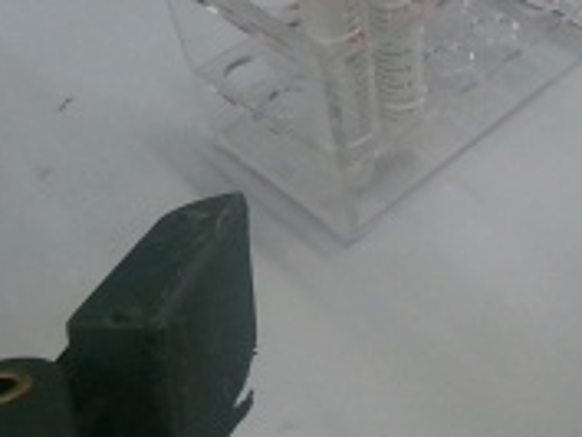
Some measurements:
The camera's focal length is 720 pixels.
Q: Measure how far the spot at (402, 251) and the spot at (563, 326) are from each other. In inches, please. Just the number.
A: 2.3
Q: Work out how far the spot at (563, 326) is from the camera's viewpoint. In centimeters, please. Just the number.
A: 20.2
